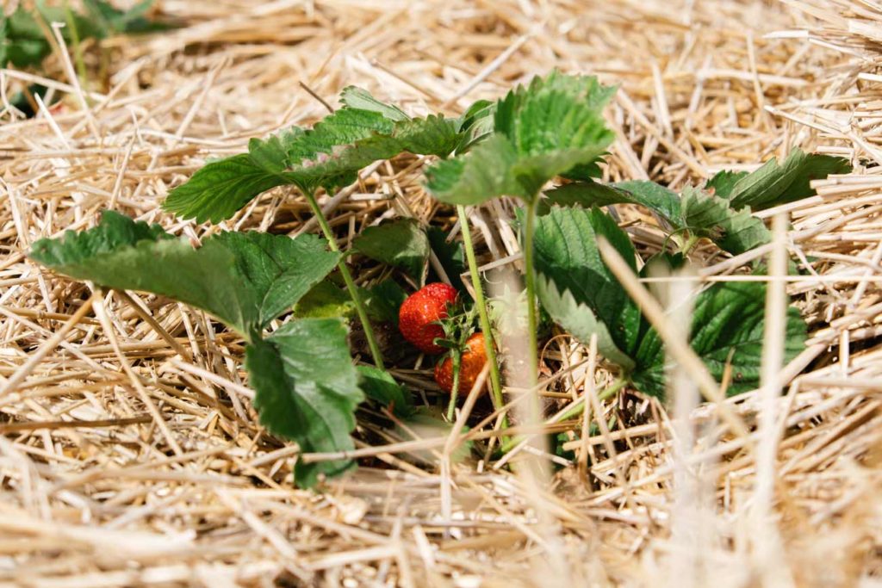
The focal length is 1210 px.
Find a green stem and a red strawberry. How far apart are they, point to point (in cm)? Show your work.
Green stem: at (482, 312), depth ≈ 47.9 cm
Red strawberry: at (425, 316), depth ≈ 50.5 cm
Gap across the image ≈ 2.3 cm
Depth gap = 50.5 − 47.9 = 2.6 cm
Distance = √(gap across the image² + depth gap²) = √(2.3² + 2.6²) = 3.5 cm
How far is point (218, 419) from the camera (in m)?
0.488
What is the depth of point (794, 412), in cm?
45.5
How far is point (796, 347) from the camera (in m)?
0.457
